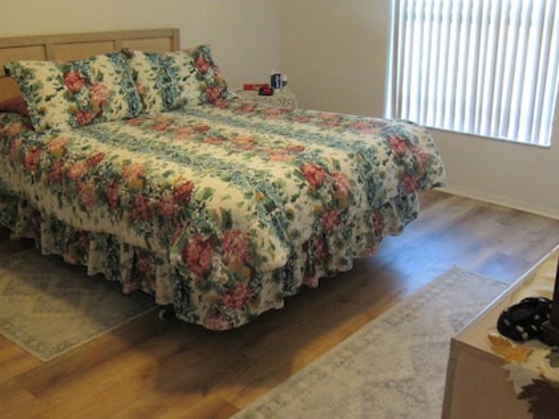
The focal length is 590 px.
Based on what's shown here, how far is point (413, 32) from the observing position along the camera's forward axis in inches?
167

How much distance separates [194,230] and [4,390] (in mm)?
905

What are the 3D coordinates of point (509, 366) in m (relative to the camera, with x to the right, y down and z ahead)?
(0.43, 0.29, 1.09)

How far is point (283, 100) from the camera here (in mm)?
4341

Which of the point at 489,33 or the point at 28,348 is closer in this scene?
the point at 28,348

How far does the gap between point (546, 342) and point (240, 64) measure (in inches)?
159

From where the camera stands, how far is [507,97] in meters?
3.89

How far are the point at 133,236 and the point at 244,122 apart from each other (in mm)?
1065

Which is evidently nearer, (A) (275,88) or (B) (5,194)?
(B) (5,194)

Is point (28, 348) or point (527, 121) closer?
point (28, 348)

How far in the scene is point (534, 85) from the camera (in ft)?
12.3

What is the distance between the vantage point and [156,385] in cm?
225

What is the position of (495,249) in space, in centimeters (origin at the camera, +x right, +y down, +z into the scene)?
(125, 23, 336)

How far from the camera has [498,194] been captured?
410cm

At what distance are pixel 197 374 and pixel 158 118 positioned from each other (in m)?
1.61

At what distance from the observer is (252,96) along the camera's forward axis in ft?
14.2

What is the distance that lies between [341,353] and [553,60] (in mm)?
2453

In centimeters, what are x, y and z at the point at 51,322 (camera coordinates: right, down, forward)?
(-99, 49, 264)

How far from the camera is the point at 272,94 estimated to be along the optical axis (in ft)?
14.2

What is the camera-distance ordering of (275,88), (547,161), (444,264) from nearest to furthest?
(444,264) → (547,161) → (275,88)

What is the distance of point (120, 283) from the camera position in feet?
9.58

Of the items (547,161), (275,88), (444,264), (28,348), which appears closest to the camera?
(28,348)

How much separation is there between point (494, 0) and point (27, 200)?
310 centimetres
